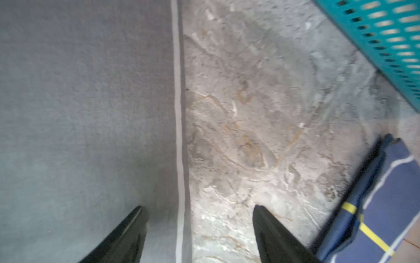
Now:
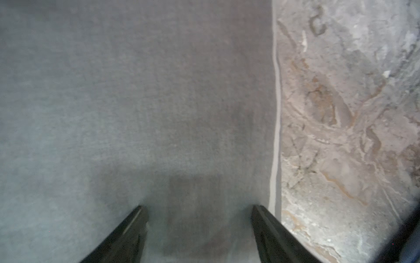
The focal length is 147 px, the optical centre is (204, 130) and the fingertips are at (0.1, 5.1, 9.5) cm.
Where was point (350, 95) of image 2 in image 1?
[274, 143]
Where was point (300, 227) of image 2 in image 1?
[240, 246]
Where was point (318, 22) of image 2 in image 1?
[245, 93]
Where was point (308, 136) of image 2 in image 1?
[242, 178]
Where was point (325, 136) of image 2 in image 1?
[256, 176]
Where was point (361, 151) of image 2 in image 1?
[285, 183]
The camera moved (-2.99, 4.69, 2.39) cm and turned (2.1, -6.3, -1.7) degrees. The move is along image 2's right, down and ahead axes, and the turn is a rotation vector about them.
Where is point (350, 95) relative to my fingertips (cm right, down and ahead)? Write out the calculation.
Match in image 1: (274, 143)
Lens distortion: small
Corrected for the turn = (274, 143) rotated by (-2.1, 6.3, 1.7) degrees = (295, 152)
Disparity in y = 152 - 95 = 57 px
Pixels from centre = 152 - 130 = 22 px
Depth = (focal length * move down - pixels from centre * move ahead) / disparity = (147 * 4.69 - 22 * 2.39) / 57 = (689.43 - 52.58) / 57 = 636.85 / 57 = 11.2 cm
Right of the camera ≈ 11.2 cm
Down from the camera ≈ -2.5 cm
From the fingertips = (right, down, depth) - fingertips = (11.2, -2.5, 11.2) - (0.1, 5.1, 9.5) = (11.1, -7.6, 1.7) cm
Is that point where the fingertips would close? no
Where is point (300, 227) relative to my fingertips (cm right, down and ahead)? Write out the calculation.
Match in image 1: (240, 246)
Lens distortion: small
Corrected for the turn = (240, 246) rotated by (-2.1, 6.3, 1.7) degrees = (255, 260)
Disparity in x = 255 - 300 = -45 px
Pixels from centre = 255 - 204 = 51 px
Depth = (focal length * move right - pixels from centre * move ahead) / disparity = (147 * (-2.99) - 51 * 2.39) / (-45) = (-439.53 - 121.89) / (-45) = -561.42 / (-45) = 12.5 cm
Right of the camera ≈ 8.2 cm
Down from the camera ≈ 7.7 cm
From the fingertips = (right, down, depth) - fingertips = (8.2, 7.7, 12.5) - (0.1, 5.1, 9.5) = (8.1, 2.6, 3.0) cm
Is that point where the fingertips would close? no
